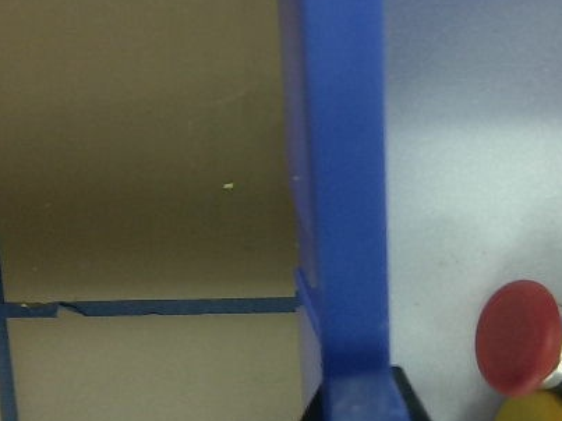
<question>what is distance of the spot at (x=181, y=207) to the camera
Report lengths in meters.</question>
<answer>~0.38 meters</answer>
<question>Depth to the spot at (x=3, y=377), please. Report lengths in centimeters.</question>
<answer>~41 centimeters</answer>
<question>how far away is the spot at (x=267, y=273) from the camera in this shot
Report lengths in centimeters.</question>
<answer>~40 centimeters</answer>
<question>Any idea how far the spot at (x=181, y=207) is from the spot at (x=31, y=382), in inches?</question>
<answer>~6 inches</answer>
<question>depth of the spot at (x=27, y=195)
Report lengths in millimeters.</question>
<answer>~375 millimeters</answer>
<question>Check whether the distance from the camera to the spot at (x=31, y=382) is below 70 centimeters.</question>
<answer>yes</answer>
